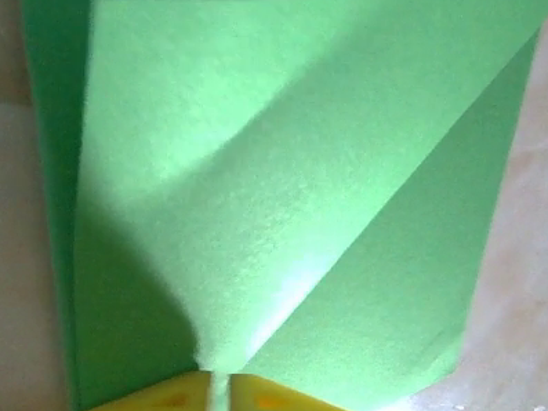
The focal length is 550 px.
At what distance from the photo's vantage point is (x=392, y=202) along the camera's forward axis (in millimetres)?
102

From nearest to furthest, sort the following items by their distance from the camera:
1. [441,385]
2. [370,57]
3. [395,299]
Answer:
[370,57]
[395,299]
[441,385]

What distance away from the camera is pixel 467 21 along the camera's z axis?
0.094 meters

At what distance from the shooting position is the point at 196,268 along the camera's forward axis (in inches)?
3.19

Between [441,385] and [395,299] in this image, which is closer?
[395,299]

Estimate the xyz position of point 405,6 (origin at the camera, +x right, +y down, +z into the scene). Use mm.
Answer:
(20, -30, 84)

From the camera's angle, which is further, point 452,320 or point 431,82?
point 452,320

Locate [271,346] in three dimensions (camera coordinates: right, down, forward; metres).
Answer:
(-0.001, 0.025, 0.098)

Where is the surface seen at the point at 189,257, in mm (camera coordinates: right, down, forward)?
(-12, 8, 79)

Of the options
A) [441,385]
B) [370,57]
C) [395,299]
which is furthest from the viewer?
[441,385]

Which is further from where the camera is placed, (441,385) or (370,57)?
(441,385)

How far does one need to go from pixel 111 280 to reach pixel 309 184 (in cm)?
3.4

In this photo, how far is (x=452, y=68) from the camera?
0.316 ft

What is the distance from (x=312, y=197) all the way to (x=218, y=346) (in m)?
0.029

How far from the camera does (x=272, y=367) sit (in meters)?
0.101

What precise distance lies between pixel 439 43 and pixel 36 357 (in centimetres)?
7.9

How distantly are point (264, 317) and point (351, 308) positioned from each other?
0.022 m

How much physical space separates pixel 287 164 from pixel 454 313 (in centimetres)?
7.1

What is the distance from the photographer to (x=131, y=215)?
0.232 ft

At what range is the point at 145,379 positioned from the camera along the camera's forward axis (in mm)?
84

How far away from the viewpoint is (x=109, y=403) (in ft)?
0.249

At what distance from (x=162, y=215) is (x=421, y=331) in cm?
7.7

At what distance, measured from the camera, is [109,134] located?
2.53 inches
